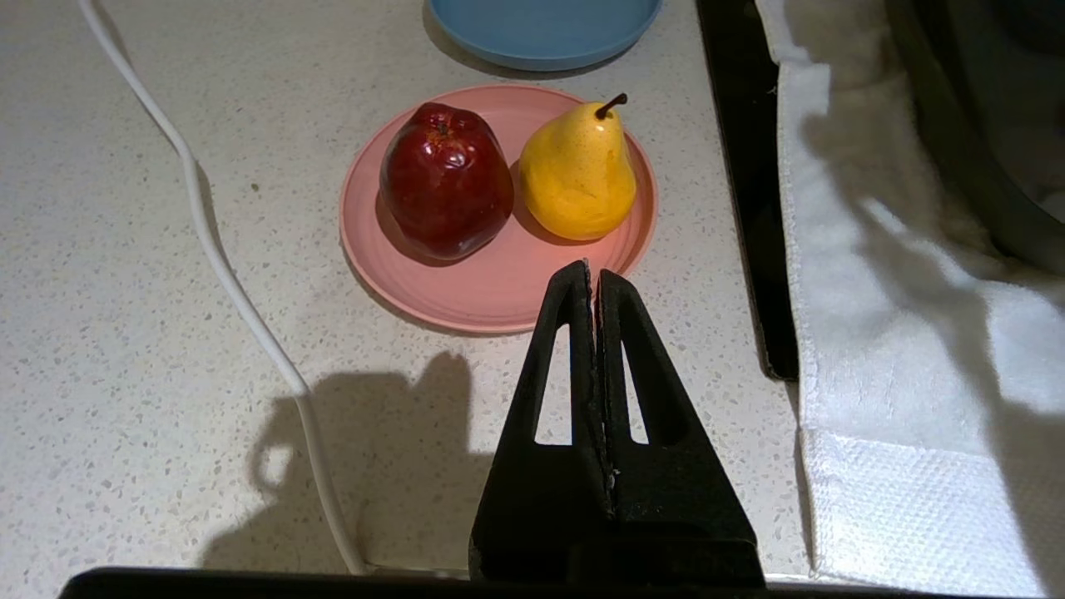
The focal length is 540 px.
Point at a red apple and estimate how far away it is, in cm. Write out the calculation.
Position in the image: (444, 178)
Endpoints: (408, 121), (484, 245)
Span in pixels = sqrt((484 - 408)^2 + (245 - 121)^2) = 145 px
Real span ≈ 7.4 cm
Distance = focal length * real span / span in pixels = 540 * 7.4 / 145 = 27.6 cm
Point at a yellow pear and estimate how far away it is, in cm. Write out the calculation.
Position in the image: (579, 170)
Endpoints: (569, 111), (586, 240)
Span in pixels = sqrt((586 - 569)^2 + (240 - 111)^2) = 130 px
Real span ≈ 7.2 cm
Distance = focal length * real span / span in pixels = 540 * 7.2 / 130 = 29.9 cm
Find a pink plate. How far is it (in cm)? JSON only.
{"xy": [492, 292], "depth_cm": 31.6}
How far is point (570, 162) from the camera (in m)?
0.28
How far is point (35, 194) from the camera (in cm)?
34.8
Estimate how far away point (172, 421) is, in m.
0.28
